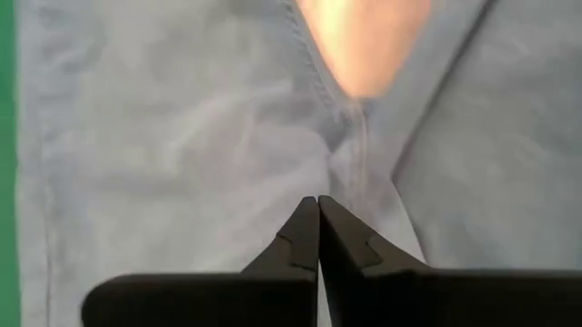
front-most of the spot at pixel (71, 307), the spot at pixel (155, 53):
the spot at pixel (71, 307)
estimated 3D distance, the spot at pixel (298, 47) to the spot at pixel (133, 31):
0.150 m
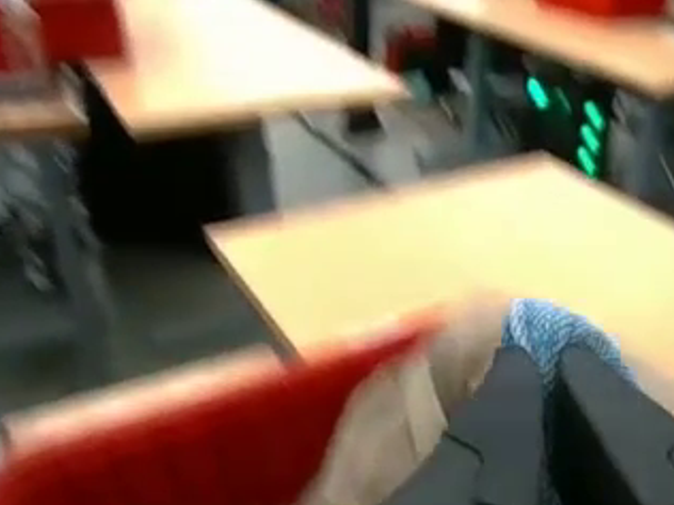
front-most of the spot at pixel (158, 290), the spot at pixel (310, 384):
the spot at pixel (310, 384)
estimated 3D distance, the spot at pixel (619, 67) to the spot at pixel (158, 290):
1.846 m
